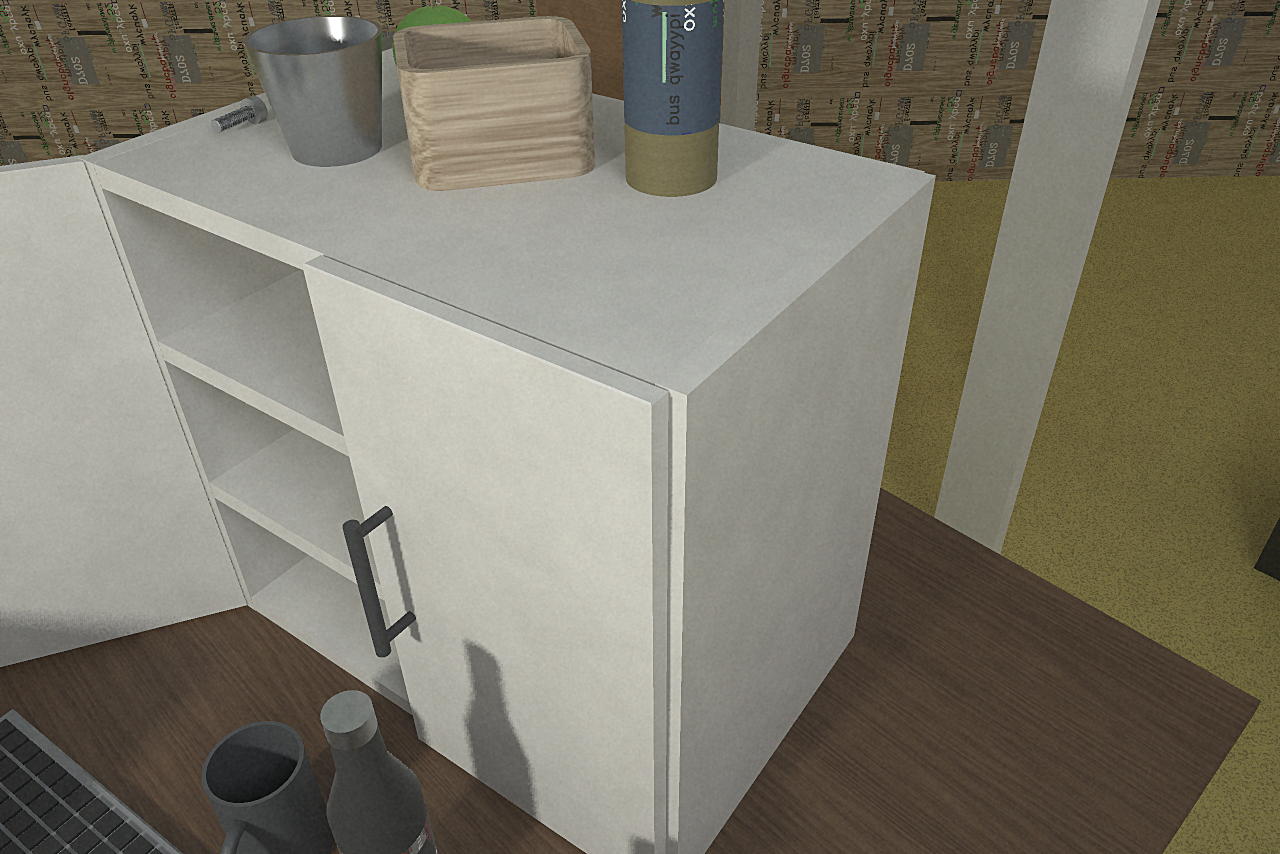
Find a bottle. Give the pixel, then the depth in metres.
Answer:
(371, 785), 0.607 metres

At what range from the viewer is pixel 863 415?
2.300 feet

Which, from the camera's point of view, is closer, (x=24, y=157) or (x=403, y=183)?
(x=403, y=183)

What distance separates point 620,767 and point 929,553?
1.571ft

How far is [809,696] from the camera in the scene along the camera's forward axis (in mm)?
860

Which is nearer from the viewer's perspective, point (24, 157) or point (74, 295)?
point (74, 295)

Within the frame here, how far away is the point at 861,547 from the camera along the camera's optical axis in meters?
0.829

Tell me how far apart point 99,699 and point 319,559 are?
26.5cm

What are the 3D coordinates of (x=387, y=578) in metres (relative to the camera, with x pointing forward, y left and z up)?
(0.711, 0.181, -0.108)

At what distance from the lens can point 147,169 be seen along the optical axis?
2.210ft

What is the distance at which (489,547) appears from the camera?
0.603m

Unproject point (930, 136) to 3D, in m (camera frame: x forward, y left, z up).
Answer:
(3.102, -0.907, 0.907)

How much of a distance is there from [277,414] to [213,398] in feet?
0.501

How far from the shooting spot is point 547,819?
76.4 cm

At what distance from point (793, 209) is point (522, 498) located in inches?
9.57

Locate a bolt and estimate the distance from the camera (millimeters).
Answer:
(247,113), 726 millimeters

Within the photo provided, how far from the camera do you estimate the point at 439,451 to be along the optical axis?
22.85 inches

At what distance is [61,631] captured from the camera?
90.2cm
